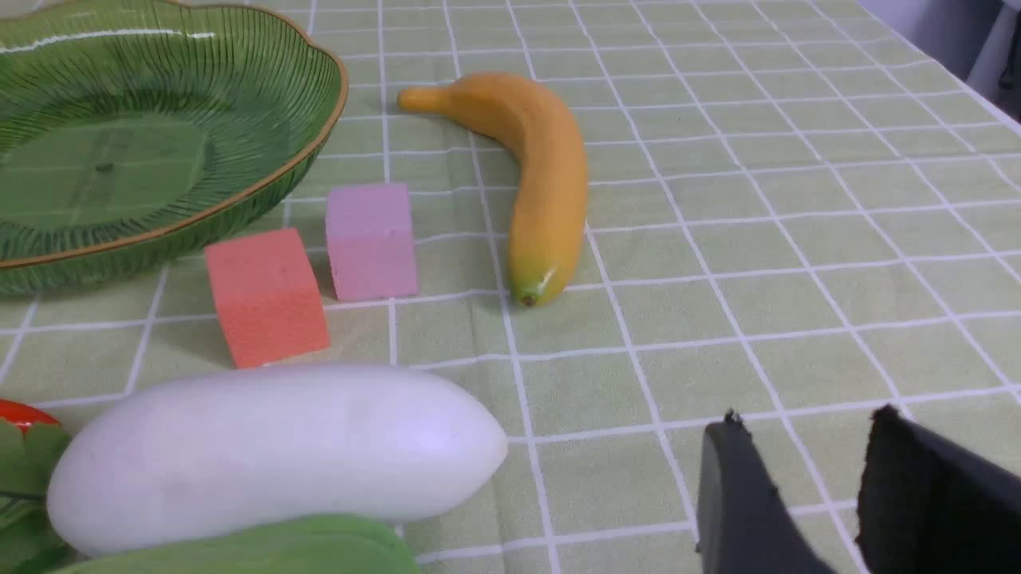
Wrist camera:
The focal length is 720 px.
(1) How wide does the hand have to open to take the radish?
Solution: It's about 4.5 centimeters across.
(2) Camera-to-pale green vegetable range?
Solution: That's 19.6 centimeters.
